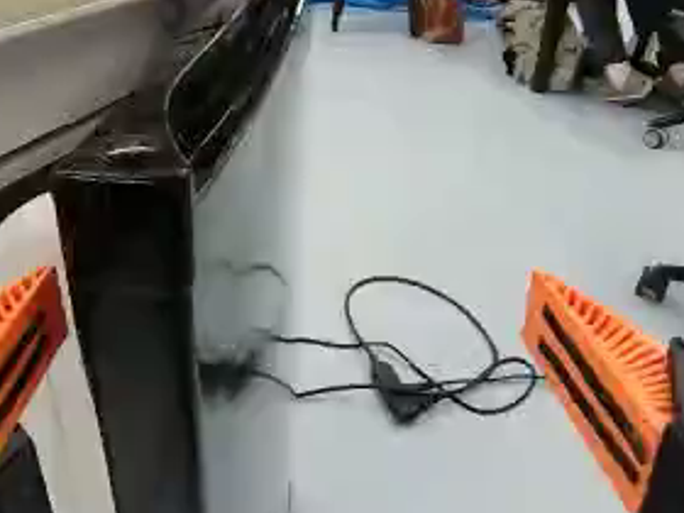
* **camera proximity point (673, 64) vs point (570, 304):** point (570, 304)
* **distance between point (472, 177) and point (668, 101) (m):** 1.18
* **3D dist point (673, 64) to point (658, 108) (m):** 0.20
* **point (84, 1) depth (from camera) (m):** 0.32
